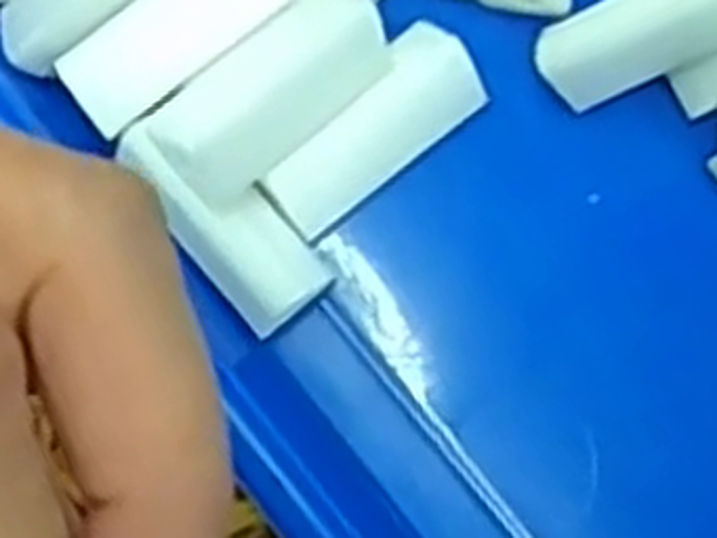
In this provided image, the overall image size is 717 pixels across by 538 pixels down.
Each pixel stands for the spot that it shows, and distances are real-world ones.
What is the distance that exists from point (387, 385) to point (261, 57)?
67 millimetres

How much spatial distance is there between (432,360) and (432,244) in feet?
0.074

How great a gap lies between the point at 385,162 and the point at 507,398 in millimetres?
51

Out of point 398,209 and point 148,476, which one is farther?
point 398,209

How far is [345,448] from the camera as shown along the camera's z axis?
0.962 ft

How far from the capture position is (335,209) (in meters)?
0.291

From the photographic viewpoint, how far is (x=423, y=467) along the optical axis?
0.958 feet

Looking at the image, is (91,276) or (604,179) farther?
(604,179)

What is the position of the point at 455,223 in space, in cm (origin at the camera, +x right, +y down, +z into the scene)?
(1.9, -0.9, 29.7)

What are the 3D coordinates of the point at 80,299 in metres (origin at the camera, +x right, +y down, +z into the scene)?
(-0.026, 0.003, 0.142)

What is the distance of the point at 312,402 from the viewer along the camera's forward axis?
29.2cm

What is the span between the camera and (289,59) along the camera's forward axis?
0.279 metres

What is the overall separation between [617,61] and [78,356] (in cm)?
17.2

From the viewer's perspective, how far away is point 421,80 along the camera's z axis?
0.290 m

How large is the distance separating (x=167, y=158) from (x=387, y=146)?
45 millimetres

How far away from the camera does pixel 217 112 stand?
0.276 metres

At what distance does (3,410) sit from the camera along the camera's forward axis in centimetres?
12.8

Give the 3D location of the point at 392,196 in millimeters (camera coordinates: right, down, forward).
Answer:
(6, -14, 295)

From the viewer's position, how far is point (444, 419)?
29.2 cm

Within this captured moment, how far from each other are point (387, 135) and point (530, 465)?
69 mm
